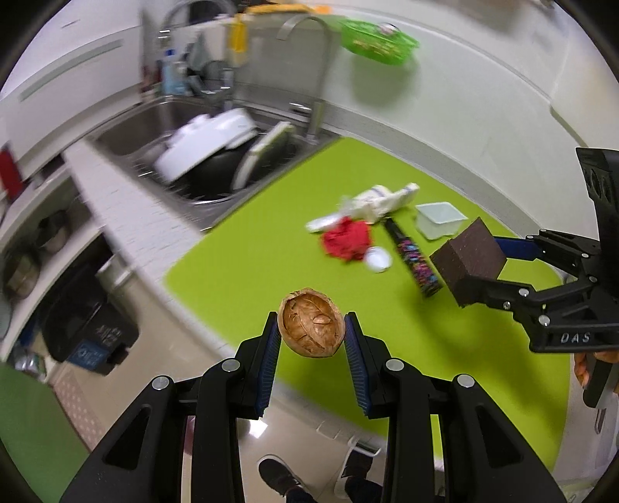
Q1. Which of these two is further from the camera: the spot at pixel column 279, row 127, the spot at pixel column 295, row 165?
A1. The spot at pixel column 295, row 165

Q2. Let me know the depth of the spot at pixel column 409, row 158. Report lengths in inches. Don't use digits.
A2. Nineteen inches

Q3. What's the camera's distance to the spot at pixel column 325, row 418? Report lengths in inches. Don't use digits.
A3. Seven inches

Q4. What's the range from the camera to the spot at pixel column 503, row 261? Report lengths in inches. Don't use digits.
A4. Six inches

